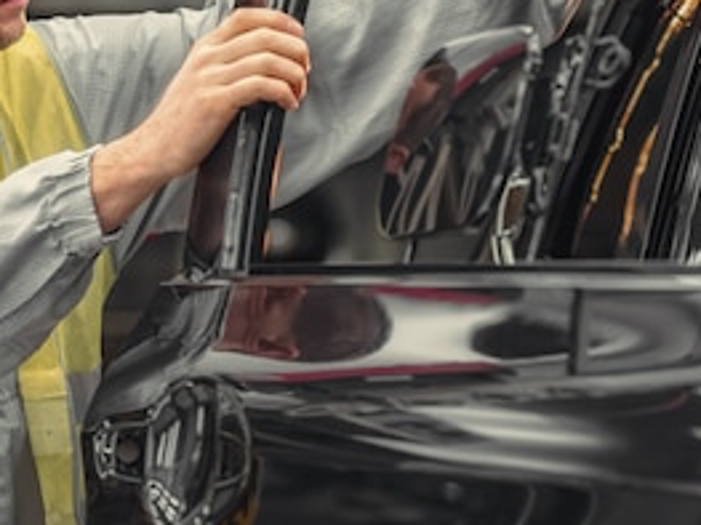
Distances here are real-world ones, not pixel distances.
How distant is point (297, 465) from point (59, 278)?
42cm

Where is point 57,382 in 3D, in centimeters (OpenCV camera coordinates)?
(-30, 12, 306)

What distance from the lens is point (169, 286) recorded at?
9.00ft

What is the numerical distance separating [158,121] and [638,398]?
70 cm

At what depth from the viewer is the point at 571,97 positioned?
3.17 meters

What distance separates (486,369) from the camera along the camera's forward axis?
2277mm

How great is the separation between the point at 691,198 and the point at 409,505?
0.86 m

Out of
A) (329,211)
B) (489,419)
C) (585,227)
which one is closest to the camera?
(489,419)

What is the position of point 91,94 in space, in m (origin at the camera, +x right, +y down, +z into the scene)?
(-0.29, -0.19, 3.30)

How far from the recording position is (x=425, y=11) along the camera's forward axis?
3.05 meters

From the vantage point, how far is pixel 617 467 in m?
2.12

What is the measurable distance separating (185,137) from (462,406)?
0.50m

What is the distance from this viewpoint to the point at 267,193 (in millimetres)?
2725

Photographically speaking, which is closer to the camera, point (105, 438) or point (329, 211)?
point (105, 438)

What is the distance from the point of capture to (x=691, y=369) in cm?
211

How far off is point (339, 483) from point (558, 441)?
0.25m

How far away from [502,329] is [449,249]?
3.18 ft

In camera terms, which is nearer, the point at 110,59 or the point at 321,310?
the point at 321,310

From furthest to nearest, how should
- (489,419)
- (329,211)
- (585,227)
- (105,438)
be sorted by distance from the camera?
(329,211) > (585,227) > (105,438) > (489,419)

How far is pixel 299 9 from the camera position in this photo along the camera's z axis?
2753 millimetres

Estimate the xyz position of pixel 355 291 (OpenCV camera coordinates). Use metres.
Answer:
(0.00, 0.02, 2.46)

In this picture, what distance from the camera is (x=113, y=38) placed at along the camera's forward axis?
331 centimetres
